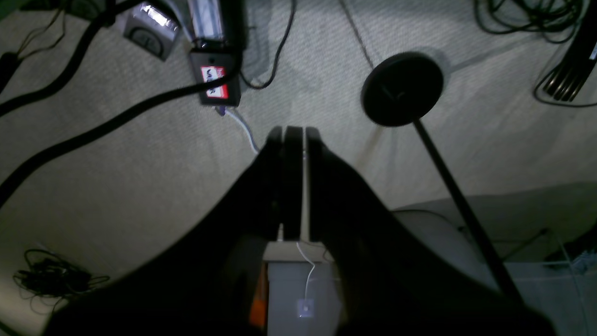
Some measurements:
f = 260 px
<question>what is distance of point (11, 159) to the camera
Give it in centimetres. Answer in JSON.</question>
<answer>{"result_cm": 81.6}</answer>
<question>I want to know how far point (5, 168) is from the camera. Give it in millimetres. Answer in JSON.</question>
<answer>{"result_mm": 842}</answer>
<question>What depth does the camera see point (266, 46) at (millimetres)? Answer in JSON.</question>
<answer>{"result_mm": 607}</answer>
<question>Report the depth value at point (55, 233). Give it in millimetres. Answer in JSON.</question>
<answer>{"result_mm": 1077}</answer>
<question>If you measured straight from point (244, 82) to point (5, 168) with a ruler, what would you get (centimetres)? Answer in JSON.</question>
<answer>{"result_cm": 87.2}</answer>
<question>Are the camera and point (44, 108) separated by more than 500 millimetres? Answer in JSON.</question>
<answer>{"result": true}</answer>
